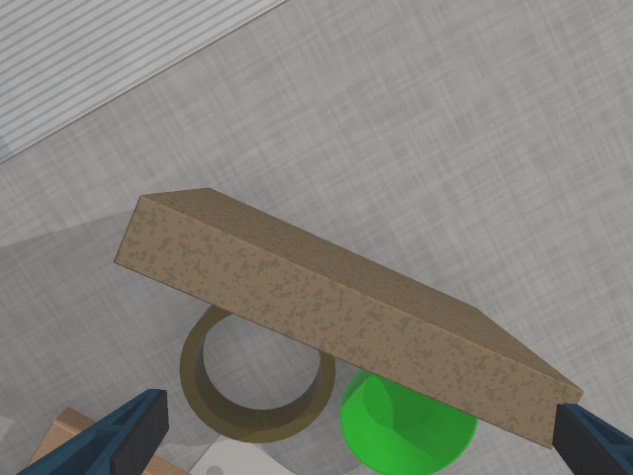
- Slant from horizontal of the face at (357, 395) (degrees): 55
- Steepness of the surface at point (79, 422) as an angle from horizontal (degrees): 90
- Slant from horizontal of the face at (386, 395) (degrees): 0
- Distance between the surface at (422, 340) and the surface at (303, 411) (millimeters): 129
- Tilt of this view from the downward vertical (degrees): 8
